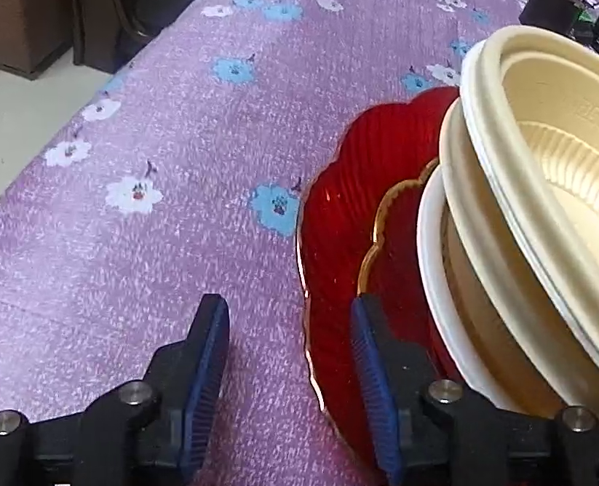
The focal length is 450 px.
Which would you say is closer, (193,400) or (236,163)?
(193,400)

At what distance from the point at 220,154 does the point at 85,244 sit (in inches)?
2.69

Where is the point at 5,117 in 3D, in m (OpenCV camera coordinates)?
(-0.890, -0.354, 1.101)

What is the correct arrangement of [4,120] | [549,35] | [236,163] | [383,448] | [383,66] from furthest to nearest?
1. [4,120]
2. [383,66]
3. [236,163]
4. [549,35]
5. [383,448]

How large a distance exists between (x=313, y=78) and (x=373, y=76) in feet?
0.141

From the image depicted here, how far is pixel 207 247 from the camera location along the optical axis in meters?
0.160

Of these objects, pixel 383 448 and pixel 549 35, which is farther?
pixel 549 35

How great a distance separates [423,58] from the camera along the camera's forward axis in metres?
0.284

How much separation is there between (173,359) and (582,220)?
0.156 metres

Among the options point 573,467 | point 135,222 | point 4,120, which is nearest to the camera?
point 573,467

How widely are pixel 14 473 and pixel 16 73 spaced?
5.109ft

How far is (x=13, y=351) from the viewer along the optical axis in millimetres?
120

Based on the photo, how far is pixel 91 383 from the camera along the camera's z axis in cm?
12.2

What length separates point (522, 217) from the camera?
73mm

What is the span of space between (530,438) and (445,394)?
0.019 meters

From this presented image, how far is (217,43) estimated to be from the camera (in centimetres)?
22.9

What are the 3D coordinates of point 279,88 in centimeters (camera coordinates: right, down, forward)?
(-1.0, -7.8, 21.8)

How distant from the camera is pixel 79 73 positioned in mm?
1254

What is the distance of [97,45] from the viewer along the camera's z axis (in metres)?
1.211

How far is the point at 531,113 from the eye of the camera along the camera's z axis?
14.2cm

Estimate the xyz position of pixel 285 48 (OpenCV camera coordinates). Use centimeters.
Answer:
(-0.8, -11.1, 23.9)

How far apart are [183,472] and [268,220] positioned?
118 millimetres

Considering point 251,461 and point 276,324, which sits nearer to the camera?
point 251,461
